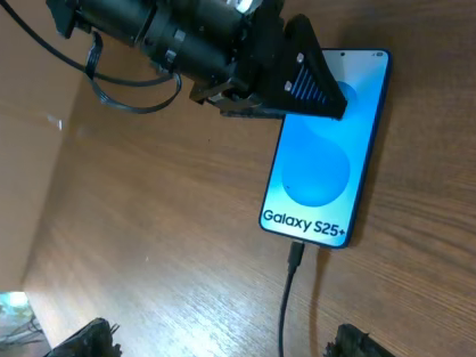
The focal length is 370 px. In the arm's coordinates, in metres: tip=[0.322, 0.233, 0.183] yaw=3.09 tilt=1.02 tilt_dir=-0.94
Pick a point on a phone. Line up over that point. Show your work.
Phone: pixel (323, 144)
Where the gripper would land: (451, 327)
Offset right in the picture: about -0.068 m
Offset up in the picture: about 0.141 m
Picture right, in the arm's axes = (cos(yaw), sin(yaw)) = (cos(3.09), sin(3.09)) = (-0.999, 0.052)
Picture up, in the arm's axes = (-sin(yaw), cos(yaw)) = (-0.052, -0.999)
Move = offset right * picture right + offset up * picture up = -0.068 * (-0.999, 0.052) + 0.141 * (-0.052, -0.999) = (0.061, -0.144) m
Goal = tip + move = (0.322, 0.233) + (0.061, -0.144) = (0.383, 0.089) m
Distance to move = sqrt(0.061^2 + (-0.144)^2) = 0.156 m
Already lined up (within 0.02 m)? 0.156 >= 0.02, so no
